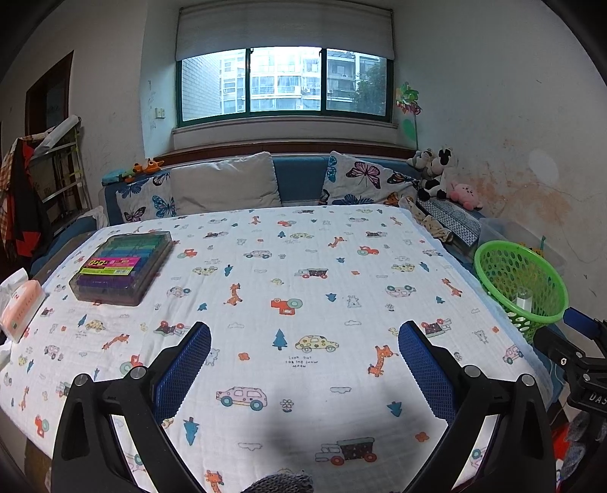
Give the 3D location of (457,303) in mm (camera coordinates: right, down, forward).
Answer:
(256, 74, 320)

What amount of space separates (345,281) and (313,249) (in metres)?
0.11

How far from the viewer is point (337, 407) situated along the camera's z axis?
0.20m

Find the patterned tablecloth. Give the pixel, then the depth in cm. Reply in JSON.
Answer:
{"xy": [303, 265], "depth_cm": 41.5}

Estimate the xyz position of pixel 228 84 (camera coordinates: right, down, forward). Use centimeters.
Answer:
(-66.5, -157.0, 160.4)

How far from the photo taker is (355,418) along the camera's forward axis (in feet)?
0.62

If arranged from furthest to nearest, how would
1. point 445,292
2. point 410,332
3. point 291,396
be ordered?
point 445,292 → point 291,396 → point 410,332

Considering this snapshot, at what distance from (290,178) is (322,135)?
83.5 cm

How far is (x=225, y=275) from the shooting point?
39.1 cm

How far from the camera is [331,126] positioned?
5.874 feet

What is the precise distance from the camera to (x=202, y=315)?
309 mm

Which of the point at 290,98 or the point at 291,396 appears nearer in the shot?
the point at 291,396

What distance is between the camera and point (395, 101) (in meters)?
1.74

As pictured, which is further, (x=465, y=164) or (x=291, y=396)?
(x=465, y=164)

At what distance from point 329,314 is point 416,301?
143 mm

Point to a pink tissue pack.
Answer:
[21,309]

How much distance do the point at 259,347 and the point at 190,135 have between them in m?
2.03

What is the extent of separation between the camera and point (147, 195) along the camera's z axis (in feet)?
3.64

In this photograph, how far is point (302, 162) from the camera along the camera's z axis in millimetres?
1269
